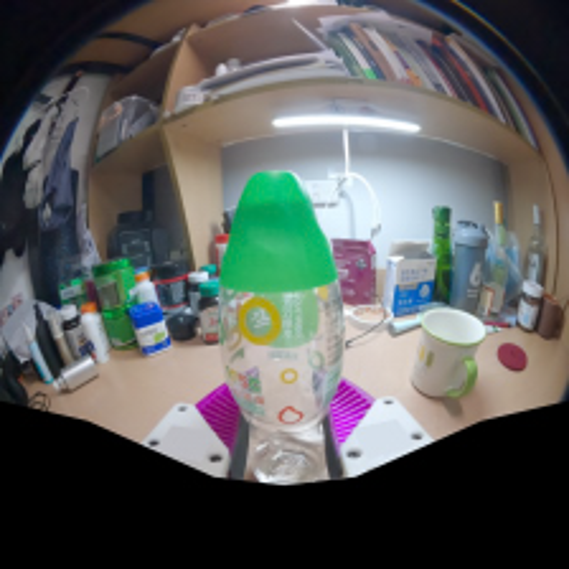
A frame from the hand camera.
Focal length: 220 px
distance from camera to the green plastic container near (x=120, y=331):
332 millimetres
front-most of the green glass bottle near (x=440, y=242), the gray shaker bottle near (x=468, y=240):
The gray shaker bottle
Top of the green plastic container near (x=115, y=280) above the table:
163 millimetres
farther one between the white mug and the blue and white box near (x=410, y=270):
The blue and white box
